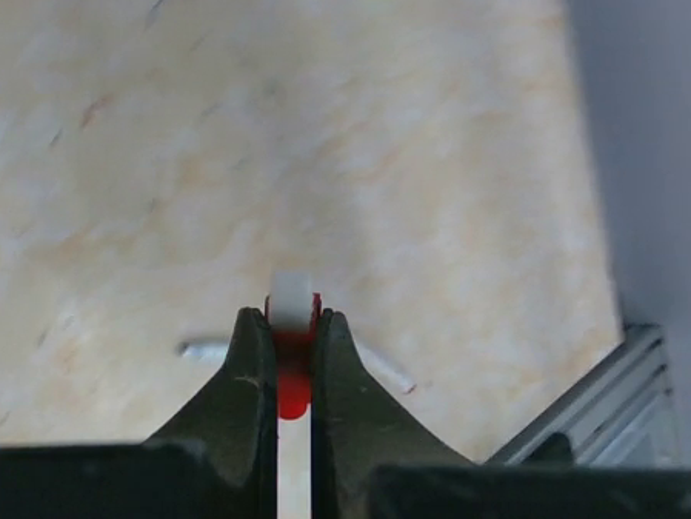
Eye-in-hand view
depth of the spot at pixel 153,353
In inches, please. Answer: Seen from the camera, the spot at pixel 153,353 lies at a depth of 13.4 inches.
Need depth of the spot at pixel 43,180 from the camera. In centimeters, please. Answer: From where the picture was taken, the spot at pixel 43,180 is about 30.2 centimeters away.
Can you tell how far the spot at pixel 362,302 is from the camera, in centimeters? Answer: The spot at pixel 362,302 lies at roughly 44.2 centimeters from the camera.
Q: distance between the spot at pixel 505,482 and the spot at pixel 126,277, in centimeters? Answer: The spot at pixel 126,277 lies at a distance from the spot at pixel 505,482 of about 31.9 centimeters.
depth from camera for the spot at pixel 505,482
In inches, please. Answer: The distance between the lens and the spot at pixel 505,482 is 1.3 inches.
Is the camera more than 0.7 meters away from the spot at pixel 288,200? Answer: no
